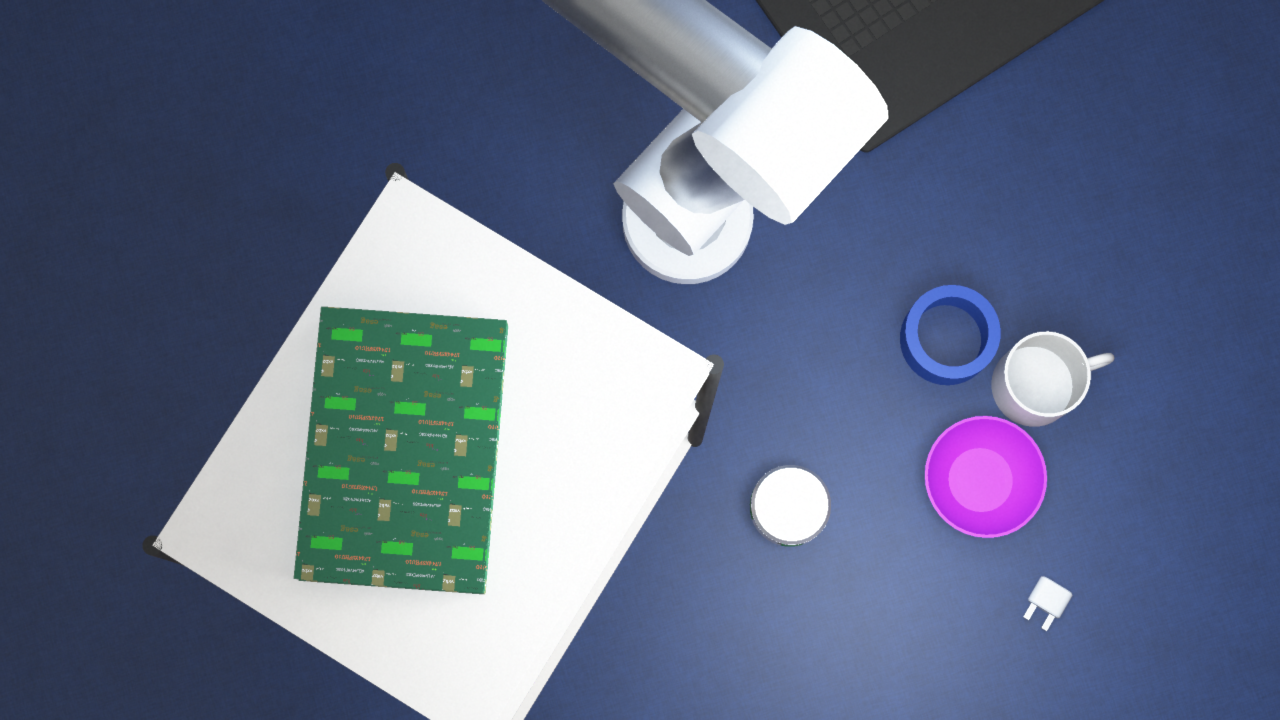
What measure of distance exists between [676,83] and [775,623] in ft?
2.400

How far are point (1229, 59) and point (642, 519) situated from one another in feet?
2.738

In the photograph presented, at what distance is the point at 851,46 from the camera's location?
228.7cm

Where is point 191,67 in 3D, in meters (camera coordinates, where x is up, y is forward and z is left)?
(0.326, 2.292, 0.499)

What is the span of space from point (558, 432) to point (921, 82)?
77.1 cm

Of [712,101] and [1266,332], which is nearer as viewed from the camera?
[712,101]

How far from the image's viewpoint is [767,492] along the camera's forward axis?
2183 millimetres

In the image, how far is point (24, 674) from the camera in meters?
2.182

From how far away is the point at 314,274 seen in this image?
88.76 inches

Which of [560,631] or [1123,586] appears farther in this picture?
[1123,586]

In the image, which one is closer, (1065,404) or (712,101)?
(712,101)

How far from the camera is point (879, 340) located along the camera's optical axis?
2246 mm

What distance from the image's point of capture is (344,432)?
5.553 ft

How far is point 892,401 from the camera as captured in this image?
7.333 feet

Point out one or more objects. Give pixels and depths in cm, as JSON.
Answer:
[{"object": "can", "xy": [790, 505], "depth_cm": 218.1}]

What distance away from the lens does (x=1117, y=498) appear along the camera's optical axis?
2219 mm

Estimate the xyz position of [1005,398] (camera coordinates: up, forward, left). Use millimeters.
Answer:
(-41, 2185, -388)

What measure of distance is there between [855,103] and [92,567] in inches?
40.87
